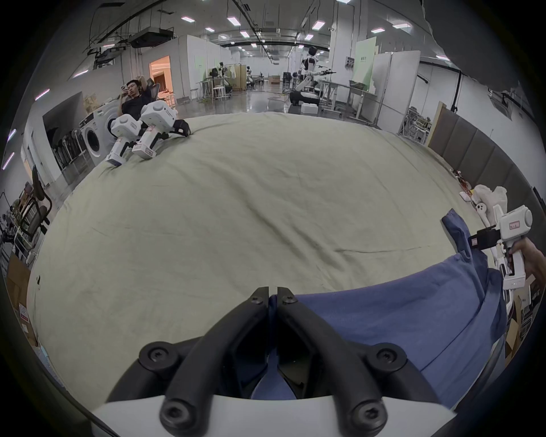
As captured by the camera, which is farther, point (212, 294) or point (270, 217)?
point (270, 217)

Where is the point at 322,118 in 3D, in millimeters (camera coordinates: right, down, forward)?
(249, -515, 701)

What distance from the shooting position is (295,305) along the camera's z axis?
8.2 cm

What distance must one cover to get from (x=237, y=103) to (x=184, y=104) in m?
2.372

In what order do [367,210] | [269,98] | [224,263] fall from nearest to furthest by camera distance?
1. [224,263]
2. [367,210]
3. [269,98]

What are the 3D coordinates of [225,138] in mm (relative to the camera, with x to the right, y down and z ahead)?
(-153, -257, 458)

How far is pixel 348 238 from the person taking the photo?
22.0cm

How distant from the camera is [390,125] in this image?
2022mm

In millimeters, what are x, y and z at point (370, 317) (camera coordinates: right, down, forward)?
(102, 103, 128)

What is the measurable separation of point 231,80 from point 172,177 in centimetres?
684.7

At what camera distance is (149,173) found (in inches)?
13.04

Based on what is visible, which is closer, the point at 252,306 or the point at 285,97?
the point at 252,306

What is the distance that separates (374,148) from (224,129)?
563 millimetres

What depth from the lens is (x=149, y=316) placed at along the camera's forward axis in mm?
131

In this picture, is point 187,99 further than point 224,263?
Yes

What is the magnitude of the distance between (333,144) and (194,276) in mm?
506

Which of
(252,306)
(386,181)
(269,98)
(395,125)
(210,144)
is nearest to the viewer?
(252,306)

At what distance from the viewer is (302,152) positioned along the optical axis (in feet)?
1.313

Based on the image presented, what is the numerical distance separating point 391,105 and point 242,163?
3237 mm

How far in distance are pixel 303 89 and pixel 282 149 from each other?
3.949 meters

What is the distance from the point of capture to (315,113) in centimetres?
266.6

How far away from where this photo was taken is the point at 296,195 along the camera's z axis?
27.8 centimetres

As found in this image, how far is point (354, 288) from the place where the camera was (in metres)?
0.171
